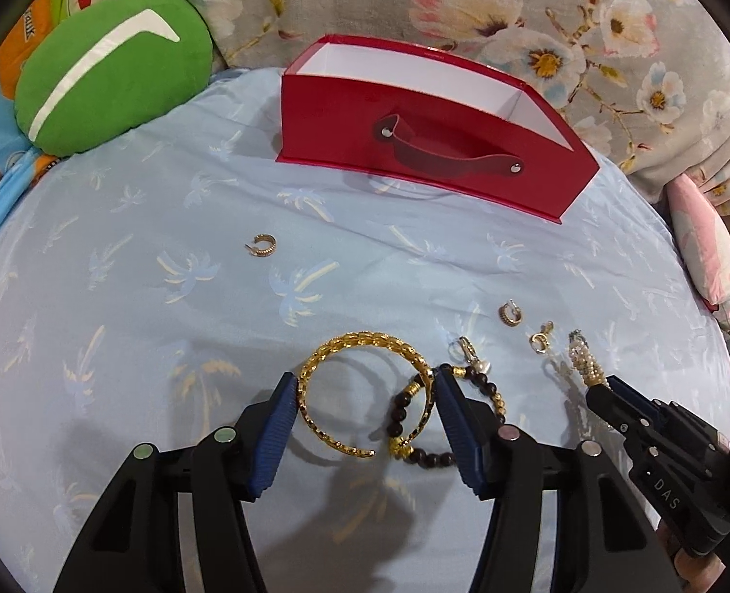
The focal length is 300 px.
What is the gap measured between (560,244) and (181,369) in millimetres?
351

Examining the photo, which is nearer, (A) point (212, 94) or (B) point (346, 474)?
(B) point (346, 474)

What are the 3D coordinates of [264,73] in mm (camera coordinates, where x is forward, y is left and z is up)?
(331, 148, 329)

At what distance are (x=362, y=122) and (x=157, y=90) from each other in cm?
34.5

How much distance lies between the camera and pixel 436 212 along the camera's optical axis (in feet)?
0.819

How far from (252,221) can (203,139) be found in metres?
0.170

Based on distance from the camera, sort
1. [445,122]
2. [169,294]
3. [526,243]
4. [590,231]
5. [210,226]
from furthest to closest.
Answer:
[590,231], [526,243], [445,122], [210,226], [169,294]

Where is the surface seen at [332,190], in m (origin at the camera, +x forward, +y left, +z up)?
(0.242, 0.028, 0.090)

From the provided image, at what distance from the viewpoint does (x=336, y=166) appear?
0.265m

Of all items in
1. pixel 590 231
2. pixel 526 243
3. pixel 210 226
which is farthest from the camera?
pixel 590 231

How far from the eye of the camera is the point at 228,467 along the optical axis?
62 mm

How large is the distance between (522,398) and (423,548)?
0.348ft

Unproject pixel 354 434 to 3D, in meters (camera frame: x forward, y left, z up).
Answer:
(0.133, 0.005, -0.067)

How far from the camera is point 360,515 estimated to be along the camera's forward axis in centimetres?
11.0

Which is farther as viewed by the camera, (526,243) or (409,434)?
(526,243)

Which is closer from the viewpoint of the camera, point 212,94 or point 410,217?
point 410,217

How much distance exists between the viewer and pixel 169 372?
131 mm

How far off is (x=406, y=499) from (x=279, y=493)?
0.197 ft

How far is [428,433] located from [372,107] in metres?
0.240

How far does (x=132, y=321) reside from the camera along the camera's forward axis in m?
0.141

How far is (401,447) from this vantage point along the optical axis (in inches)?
5.08

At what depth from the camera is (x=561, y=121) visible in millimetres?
277

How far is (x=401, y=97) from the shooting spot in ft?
0.662
